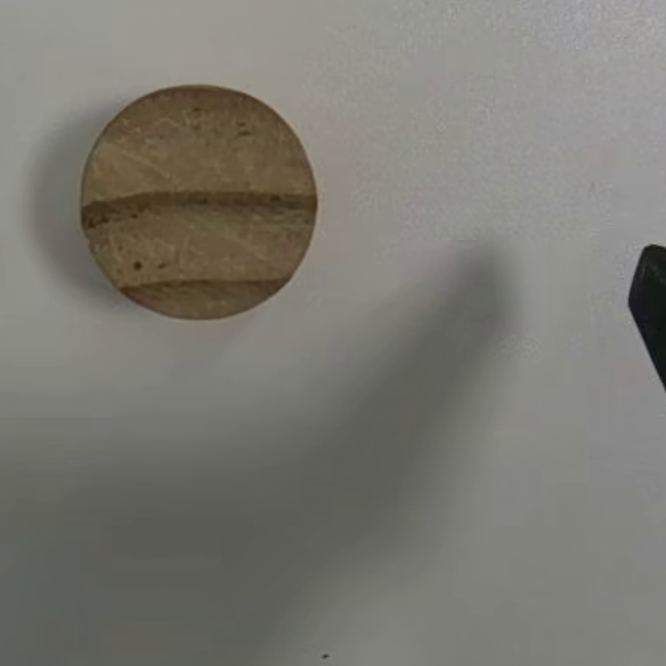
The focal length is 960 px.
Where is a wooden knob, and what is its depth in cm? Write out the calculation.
Pixel: (197, 182)
Edges: (82, 202), (316, 202)
Apparent size = 316 - 82 = 234 px
Actual size ≈ 3.2 cm
Distance from the camera = focal length × actual size / apparent size = 960 × 3.2 / 234 = 13.1 cm
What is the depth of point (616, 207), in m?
0.150
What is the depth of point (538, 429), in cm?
15.7
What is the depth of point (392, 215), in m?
0.151
